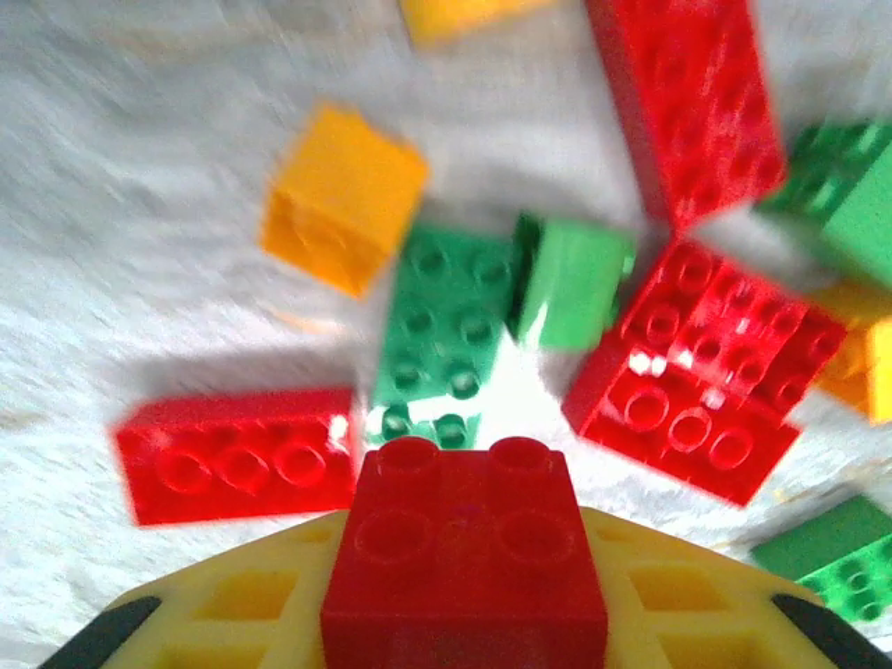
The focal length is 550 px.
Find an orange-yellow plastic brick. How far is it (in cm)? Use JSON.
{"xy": [349, 188], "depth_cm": 12.7}
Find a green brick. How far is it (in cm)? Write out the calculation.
Location: (574, 261)
Edges: (560, 348), (578, 222)
Size in the image = sqrt((578 - 560)^2 + (348 - 222)^2) = 127 px
True size ≈ 3.2 cm
Depth = focal length * true size / size in the image = 550 * 3.2 / 127 = 13.9 cm
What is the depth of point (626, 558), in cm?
7.1
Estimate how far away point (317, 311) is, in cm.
16.2
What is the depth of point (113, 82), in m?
0.14
